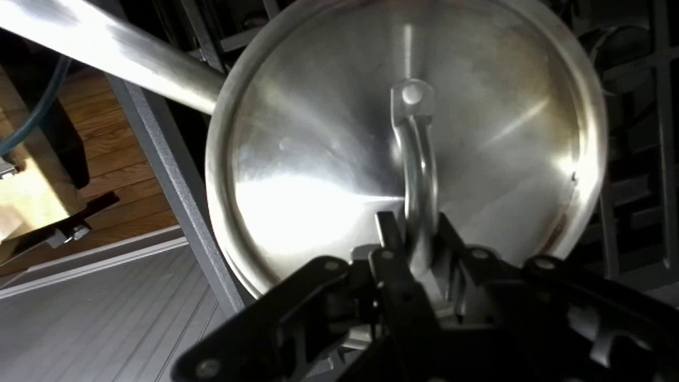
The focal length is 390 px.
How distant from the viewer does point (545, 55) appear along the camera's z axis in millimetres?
171

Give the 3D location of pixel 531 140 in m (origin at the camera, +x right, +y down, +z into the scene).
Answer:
(0.087, -0.024, 0.179)

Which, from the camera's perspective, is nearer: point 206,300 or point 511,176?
point 511,176

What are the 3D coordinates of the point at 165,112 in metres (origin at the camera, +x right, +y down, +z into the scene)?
(-0.128, -0.059, 0.283)

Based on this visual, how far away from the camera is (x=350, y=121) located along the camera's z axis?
17.3 centimetres

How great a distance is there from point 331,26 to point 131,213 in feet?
4.783

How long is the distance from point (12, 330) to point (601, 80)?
133.3 centimetres

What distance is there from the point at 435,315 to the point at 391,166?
89 mm

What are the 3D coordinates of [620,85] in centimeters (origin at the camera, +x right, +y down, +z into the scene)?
(21.2, -8.2, 29.6)

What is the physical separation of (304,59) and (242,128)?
0.138ft

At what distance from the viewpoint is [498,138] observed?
17.6 cm

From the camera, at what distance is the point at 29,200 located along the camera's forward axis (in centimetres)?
37.2

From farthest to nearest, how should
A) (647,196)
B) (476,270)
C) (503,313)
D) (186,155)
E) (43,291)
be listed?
(43,291)
(647,196)
(186,155)
(476,270)
(503,313)

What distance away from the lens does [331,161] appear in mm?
177

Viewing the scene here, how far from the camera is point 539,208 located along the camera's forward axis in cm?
18.4

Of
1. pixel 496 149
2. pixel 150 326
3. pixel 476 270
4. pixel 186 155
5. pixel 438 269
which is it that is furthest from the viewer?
pixel 150 326

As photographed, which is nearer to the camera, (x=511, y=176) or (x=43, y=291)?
(x=511, y=176)

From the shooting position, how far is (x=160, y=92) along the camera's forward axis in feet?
0.627

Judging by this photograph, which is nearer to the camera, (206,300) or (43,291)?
(206,300)

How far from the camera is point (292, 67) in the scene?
17.3 cm

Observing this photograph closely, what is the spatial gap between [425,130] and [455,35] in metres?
0.046

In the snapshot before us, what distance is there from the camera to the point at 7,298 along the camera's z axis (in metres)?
1.281

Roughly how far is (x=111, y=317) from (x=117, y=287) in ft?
0.614
